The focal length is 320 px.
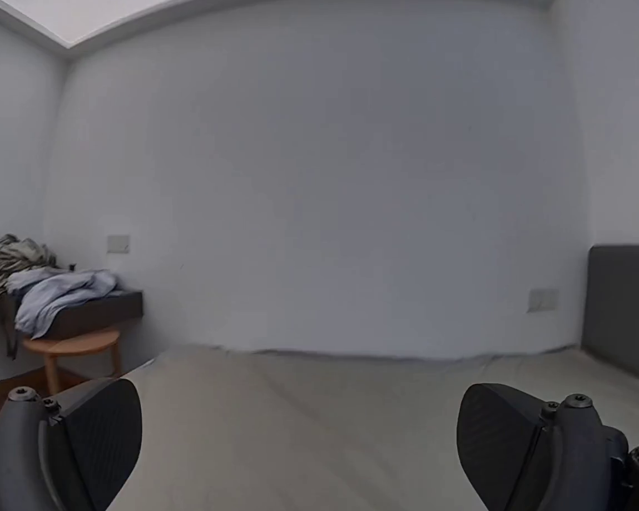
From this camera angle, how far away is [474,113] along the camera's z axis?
1.271 m

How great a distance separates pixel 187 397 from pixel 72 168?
5.422ft

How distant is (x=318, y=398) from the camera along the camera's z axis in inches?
39.42

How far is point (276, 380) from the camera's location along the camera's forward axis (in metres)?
1.134

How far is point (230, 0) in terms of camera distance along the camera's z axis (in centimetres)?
133.0

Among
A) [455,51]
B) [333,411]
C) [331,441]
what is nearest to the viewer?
[331,441]

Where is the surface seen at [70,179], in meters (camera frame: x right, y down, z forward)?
(-1.587, -0.461, 1.563)

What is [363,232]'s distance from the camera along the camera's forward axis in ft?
4.468

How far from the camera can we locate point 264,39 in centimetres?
137.9

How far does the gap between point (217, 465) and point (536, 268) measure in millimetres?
1465

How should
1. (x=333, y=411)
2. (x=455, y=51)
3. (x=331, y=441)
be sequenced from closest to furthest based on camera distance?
(x=331, y=441)
(x=333, y=411)
(x=455, y=51)

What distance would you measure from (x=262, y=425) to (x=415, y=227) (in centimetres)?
98.0

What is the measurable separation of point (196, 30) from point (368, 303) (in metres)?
1.770

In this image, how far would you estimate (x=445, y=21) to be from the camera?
4.119 feet

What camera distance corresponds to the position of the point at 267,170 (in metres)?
1.404

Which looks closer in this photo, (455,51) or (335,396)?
(335,396)

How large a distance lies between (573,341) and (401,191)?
46.52 inches

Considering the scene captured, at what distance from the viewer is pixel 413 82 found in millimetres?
1300

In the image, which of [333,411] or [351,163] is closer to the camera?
[333,411]

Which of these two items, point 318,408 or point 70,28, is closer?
point 318,408

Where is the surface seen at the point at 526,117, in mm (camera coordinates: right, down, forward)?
(1018, -646, 1233)

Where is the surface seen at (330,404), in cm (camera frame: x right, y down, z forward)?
(3.8, 48.5, 96.2)

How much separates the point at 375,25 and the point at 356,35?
0.394 feet
